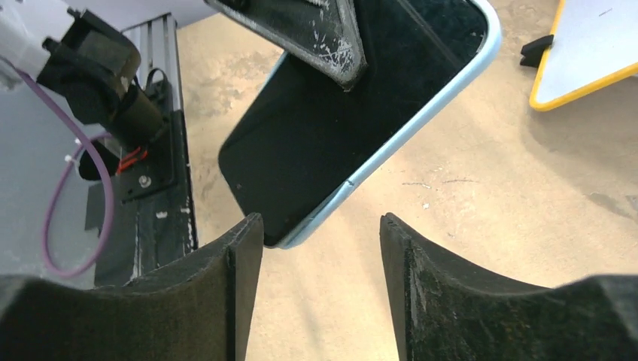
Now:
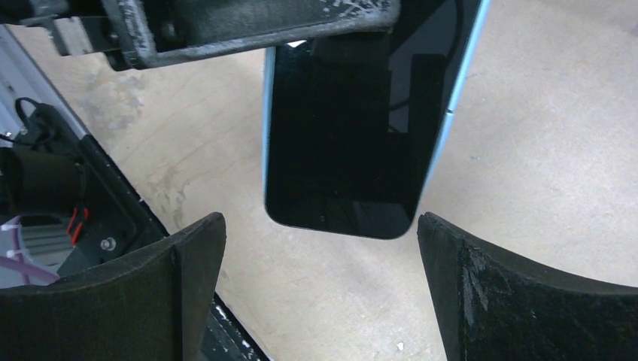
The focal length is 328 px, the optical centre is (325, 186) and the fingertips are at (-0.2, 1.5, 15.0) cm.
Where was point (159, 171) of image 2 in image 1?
[214, 152]
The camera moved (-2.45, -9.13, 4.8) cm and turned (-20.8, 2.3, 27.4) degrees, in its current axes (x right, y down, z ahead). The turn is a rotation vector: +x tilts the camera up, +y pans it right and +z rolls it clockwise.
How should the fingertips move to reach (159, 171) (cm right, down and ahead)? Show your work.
In image 1: (214, 152)
Lens distortion: small
Without the rotation = (214, 152) rotated by (20.8, -2.3, -27.4) degrees = (157, 92)
Shift in y = 92 - 171 = -79 px
Pixels from centre = 92 - 186 = -94 px
Depth = (focal length * move down - pixels from centre * move ahead) / shift = (328 * (-9.13) - (-94) * 4.8) / (-79) = (-2994.64 - (-451.2)) / (-79) = -2543.44 / (-79) = 32.2 cm
Right of the camera = (x - centre x) * depth / focal length = (159 - 325) * 32.2 / 328 = -16.3 cm
Down from the camera = (y - centre y) * depth / focal length = (171 - 186) * 32.2 / 328 = -1.5 cm
From the fingertips = (right, down, depth) - fingertips = (-16.3, -1.5, 32.2) - (-0.2, 1.5, 15.0) = (-16.1, -3.0, 17.2) cm
Between the fingers? no
